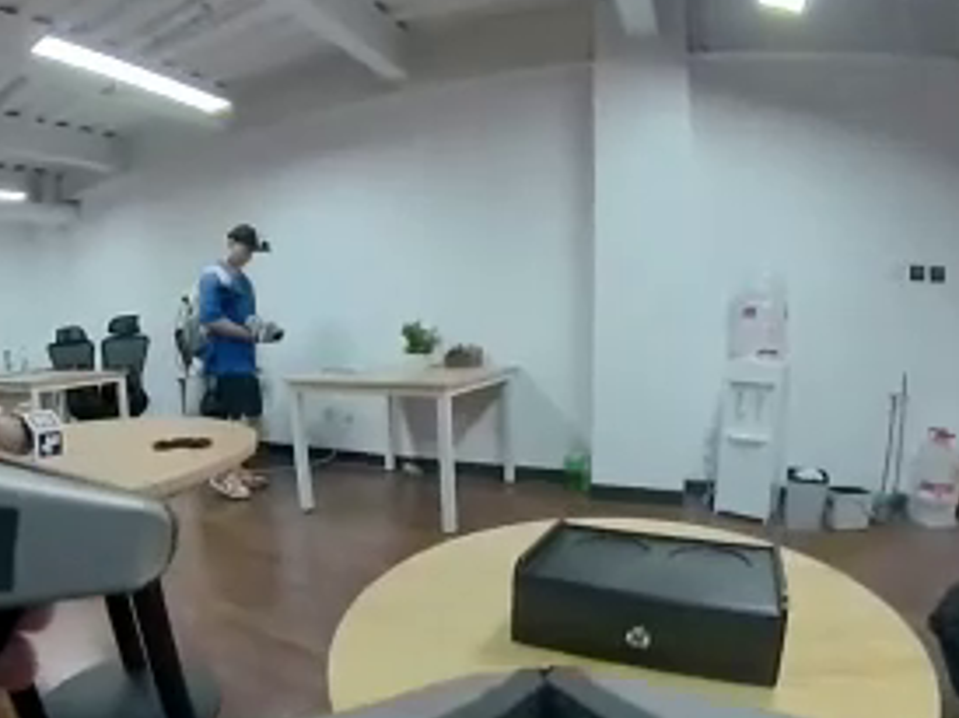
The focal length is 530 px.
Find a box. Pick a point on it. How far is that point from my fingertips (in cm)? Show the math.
Where the fingertips would meet: pixel (503, 669), depth ≈ 10.7 cm
Box: pixel (593, 593), depth ≈ 43.5 cm
Ahead = object depth - fingertip depth = 43.5 - 10.7 = 32.8 cm
Right of the fingertips ≈ 5.5 cm
Down from the fingertips ≈ 9.3 cm
Distance = √(ahead² + right² + down²) = √(32.8² + 5.5² + 9.3²) = 34.5 cm
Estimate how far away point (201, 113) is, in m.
3.67
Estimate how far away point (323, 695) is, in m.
1.35
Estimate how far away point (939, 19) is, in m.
2.04
